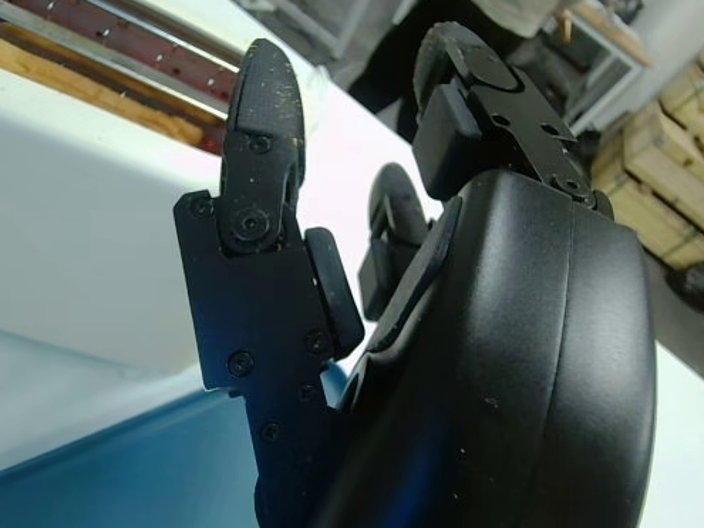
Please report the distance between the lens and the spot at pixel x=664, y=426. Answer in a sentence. Measured from the camera, the spot at pixel x=664, y=426 is 19.8 in away.
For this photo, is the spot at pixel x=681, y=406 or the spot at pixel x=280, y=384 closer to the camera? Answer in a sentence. Comparing the spot at pixel x=681, y=406 with the spot at pixel x=280, y=384, the nearer to the camera is the spot at pixel x=280, y=384.
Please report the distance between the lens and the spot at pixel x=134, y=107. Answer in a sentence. The spot at pixel x=134, y=107 appears at a camera distance of 7.5 in.
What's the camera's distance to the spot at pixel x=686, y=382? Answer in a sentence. The distance from the camera to the spot at pixel x=686, y=382 is 23.2 in.
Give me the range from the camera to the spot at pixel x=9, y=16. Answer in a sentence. The spot at pixel x=9, y=16 is at a depth of 7.1 in.
